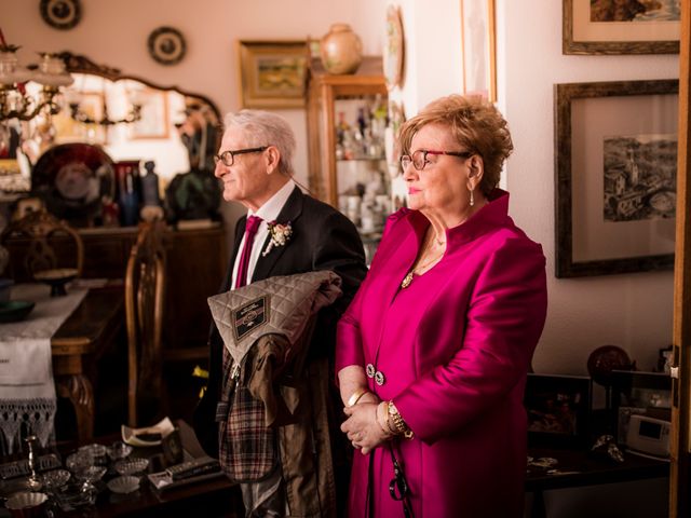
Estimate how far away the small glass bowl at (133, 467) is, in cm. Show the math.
Edges: (114, 467), (149, 465)
Physical span: about 10.2 cm
Span in the image = sqrt((149 - 114)^2 + (467 - 465)^2) = 35 px
Focal length: about 710 px
Depth = focal length * physical span / span in the image = 710 * 10.2 / 35 = 206.9 cm
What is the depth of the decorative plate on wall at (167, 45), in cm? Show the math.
Edges: (146, 45), (187, 45)
Physical span: about 27.1 cm
Span in the image = 187 - 146 = 41 px
Depth = focal length * physical span / span in the image = 710 * 27.1 / 41 = 469.3 cm
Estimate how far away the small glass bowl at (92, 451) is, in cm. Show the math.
Edges: (79, 447), (107, 454)
Physical span: about 8.8 cm
Span in the image = sqrt((107 - 79)^2 + (454 - 447)^2) = 29 px
Depth = focal length * physical span / span in the image = 710 * 8.8 / 29 = 215.4 cm
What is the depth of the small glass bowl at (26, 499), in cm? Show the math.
Edges: (5, 501), (46, 501)
Physical span: about 10.3 cm
Span in the image = 46 - 5 = 41 px
Depth = focal length * physical span / span in the image = 710 * 10.3 / 41 = 178.4 cm
